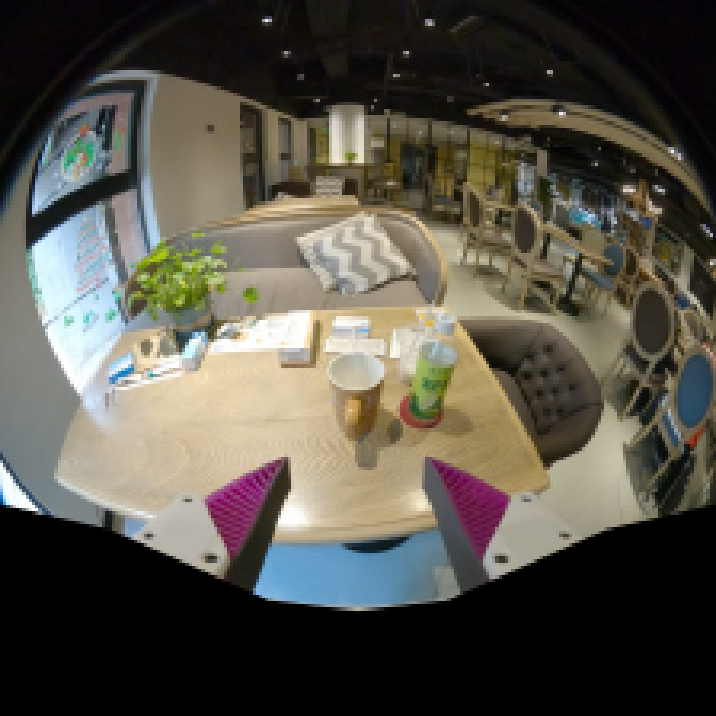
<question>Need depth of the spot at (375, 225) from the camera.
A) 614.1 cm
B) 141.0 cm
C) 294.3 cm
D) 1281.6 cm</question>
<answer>B</answer>
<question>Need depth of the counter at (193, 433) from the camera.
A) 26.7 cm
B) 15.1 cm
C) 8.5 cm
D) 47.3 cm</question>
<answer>D</answer>
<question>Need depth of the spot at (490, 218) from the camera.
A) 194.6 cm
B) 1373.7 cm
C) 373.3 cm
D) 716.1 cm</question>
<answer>C</answer>
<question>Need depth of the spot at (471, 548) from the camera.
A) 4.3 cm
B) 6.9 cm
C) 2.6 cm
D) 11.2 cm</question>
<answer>B</answer>
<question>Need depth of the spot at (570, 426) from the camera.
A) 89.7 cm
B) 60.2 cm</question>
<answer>B</answer>
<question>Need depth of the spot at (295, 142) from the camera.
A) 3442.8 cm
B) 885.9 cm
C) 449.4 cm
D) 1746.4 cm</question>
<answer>C</answer>
